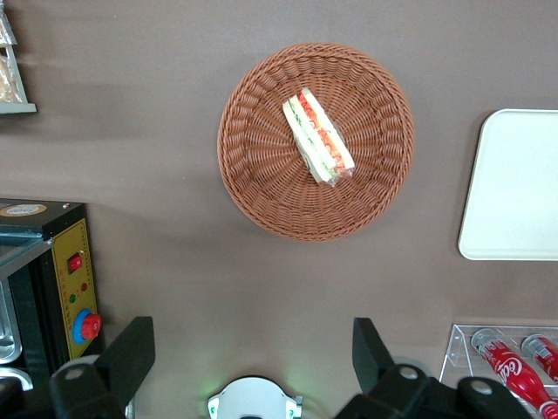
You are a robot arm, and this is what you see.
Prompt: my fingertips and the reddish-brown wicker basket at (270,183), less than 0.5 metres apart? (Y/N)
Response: Y

